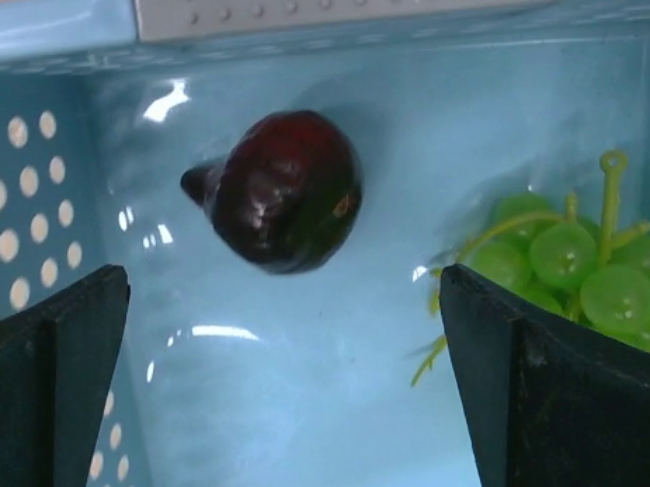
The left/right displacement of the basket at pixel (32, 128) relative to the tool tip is 0.08 meters to the left.
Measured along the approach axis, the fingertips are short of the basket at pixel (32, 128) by 0.04 meters.
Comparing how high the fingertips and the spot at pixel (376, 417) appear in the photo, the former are higher.
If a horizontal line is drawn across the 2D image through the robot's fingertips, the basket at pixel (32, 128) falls above it.
